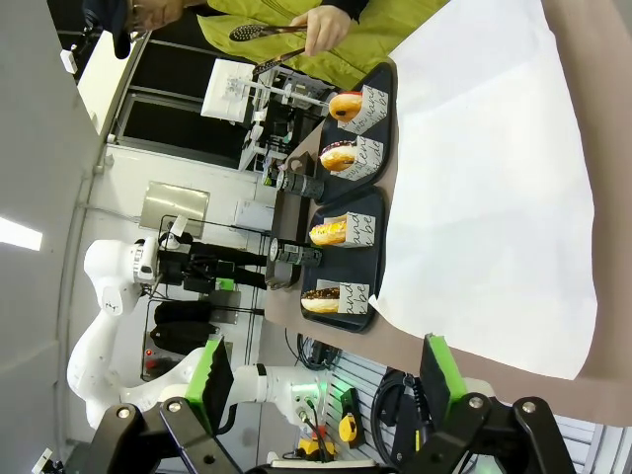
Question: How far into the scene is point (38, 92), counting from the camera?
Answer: 1.73 meters or so.

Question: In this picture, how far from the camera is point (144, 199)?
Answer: Depth: 3.77 meters.

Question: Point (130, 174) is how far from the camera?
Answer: It's 3.74 meters away.

